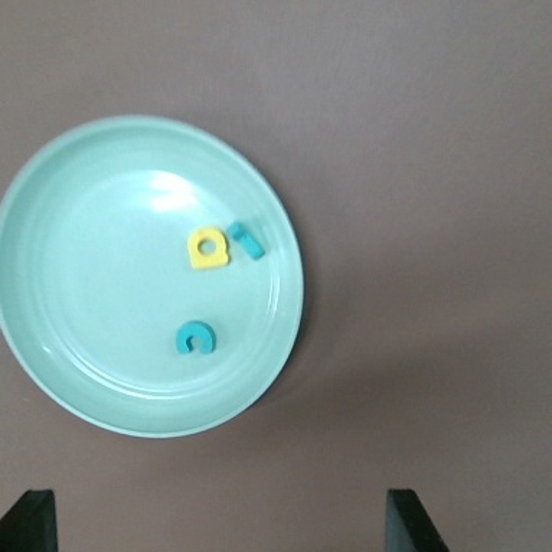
Q1. up/down in my cam frame to face the green plate located at (81,299)
(A) down
(B) up
A1. B

Q2. From the wrist camera, does the green plate located at (81,299) show up left or right of the gripper?
(A) right
(B) left
A2. B

Q3. How much further along its pointing direction must the tool tip go to reach the level of the green plate located at (81,299)?
(A) 100 centimeters
(B) 21 centimeters
(C) 35 centimeters
(D) 59 centimeters
A3. B

